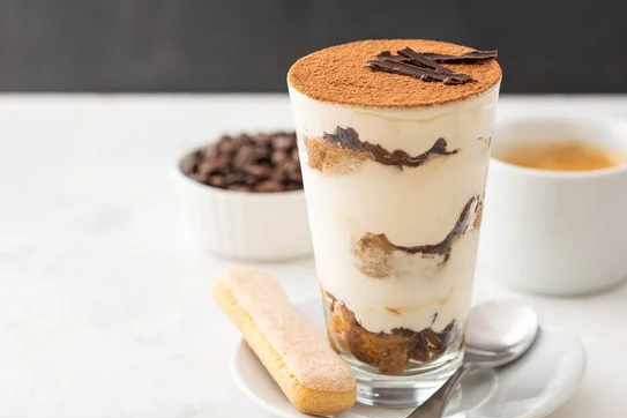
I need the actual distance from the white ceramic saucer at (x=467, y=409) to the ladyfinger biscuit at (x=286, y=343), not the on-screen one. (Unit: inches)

2.9 in

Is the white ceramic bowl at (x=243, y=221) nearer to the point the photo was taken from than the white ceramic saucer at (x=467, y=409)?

no

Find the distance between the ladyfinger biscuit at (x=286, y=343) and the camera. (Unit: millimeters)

591 mm

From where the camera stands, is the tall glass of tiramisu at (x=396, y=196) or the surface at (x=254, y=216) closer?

the tall glass of tiramisu at (x=396, y=196)

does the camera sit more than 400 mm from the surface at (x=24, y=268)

yes

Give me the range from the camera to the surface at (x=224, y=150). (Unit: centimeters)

78.2 cm

